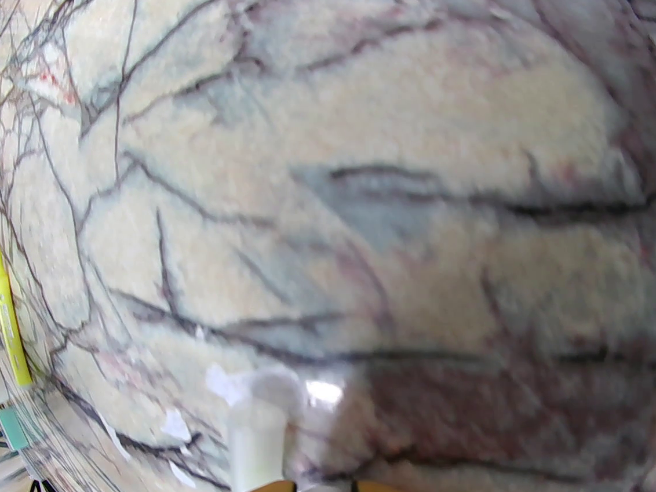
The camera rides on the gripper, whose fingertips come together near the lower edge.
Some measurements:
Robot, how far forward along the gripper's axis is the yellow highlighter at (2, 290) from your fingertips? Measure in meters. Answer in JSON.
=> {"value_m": 0.129}
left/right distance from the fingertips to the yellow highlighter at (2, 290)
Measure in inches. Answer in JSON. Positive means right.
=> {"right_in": -9.9}
